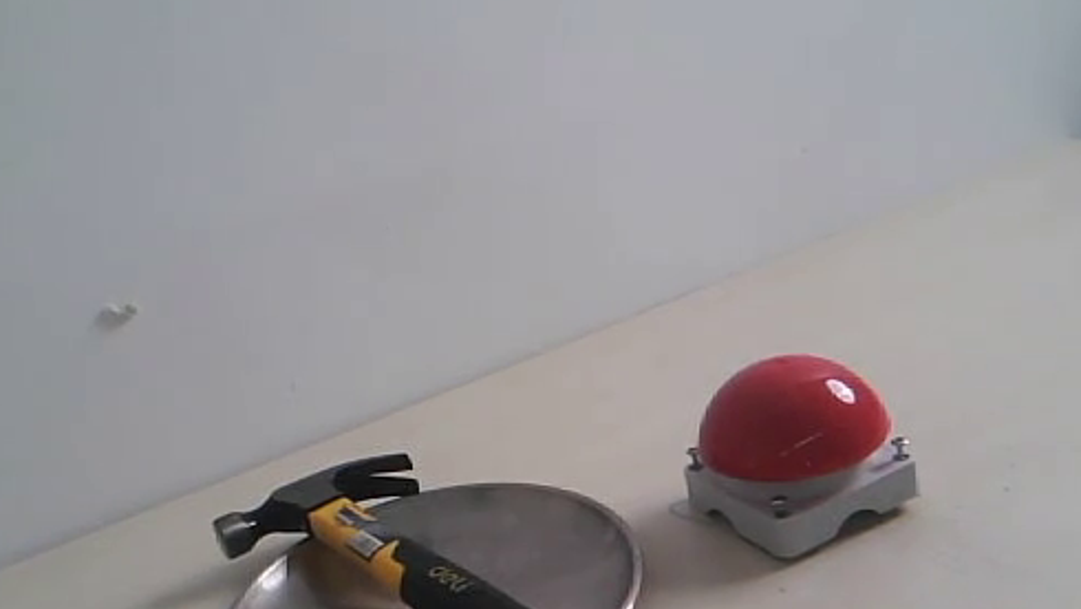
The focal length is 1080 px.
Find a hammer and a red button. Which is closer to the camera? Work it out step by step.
Hammer: at (318, 506), depth ≈ 57.8 cm
Red button: at (795, 418), depth ≈ 50.4 cm
Depths: 50.4 < 57.8
Closer to the camera: red button
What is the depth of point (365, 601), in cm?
53.6
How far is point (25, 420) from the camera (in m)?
0.64
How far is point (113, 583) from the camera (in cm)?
61.9
